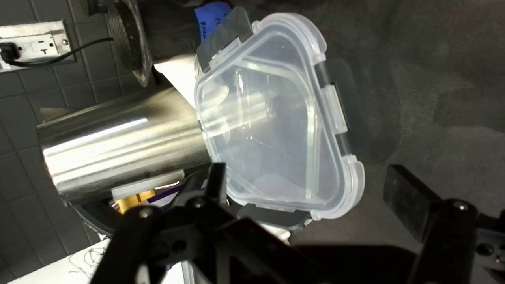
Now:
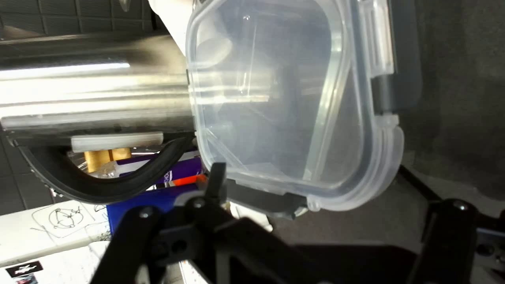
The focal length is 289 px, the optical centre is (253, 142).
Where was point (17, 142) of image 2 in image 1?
[71, 203]
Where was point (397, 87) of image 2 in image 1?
[351, 139]
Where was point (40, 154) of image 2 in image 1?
[90, 208]
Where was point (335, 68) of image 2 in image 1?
[312, 125]
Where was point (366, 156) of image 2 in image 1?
[342, 182]
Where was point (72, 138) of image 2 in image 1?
[112, 190]
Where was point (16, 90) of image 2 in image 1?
[64, 160]
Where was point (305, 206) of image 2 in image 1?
[310, 217]
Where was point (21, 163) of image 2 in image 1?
[59, 215]
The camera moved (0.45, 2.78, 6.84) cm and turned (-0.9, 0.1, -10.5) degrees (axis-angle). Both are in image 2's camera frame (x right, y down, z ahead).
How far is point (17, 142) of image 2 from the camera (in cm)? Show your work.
In image 1: (71, 203)
Lens distortion: small
With the camera's turn undone = (71, 203) rotated by (0.9, -0.1, 10.5) degrees = (63, 164)
Disparity in x = 63 − 17 = 46 px
Pixels from centre = 63 − 253 = -190 px
Depth = (focal length × move right − pixels from centre × move ahead) ÷ disparity = (289 × 0.45 − (-190) × 6.84) ÷ 46 = (130.05 − (-1299.6)) ÷ 46 = 1429.65 ÷ 46 = 31.1 cm
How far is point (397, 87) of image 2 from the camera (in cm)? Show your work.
In image 1: (351, 139)
Lens distortion: small
With the camera's turn undone = (351, 139) rotated by (0.9, -0.1, 10.5) degrees = (350, 152)
Disparity in y = 152 − 87 = 65 px
Pixels from centre = 152 − 142 = 10 px
Depth = (focal length × move down − pixels from centre × move ahead) ÷ disparity = (289 × 2.78 − 10 × 6.84) ÷ 65 = (803.42 − 68.4) ÷ 65 = 735.02 ÷ 65 = 11.3 cm
